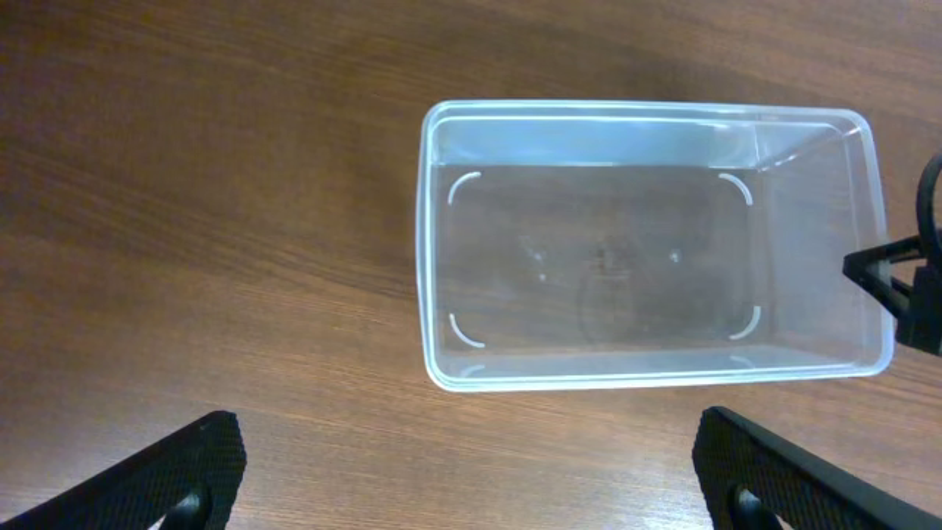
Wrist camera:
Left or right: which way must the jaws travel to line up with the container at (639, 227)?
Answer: right
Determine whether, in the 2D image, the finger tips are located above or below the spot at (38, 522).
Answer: above
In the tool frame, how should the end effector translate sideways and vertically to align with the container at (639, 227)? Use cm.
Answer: right by 14.5 cm, down by 8.2 cm
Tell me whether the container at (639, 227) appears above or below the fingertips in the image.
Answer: above
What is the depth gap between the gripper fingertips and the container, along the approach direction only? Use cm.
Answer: about 32.2 cm
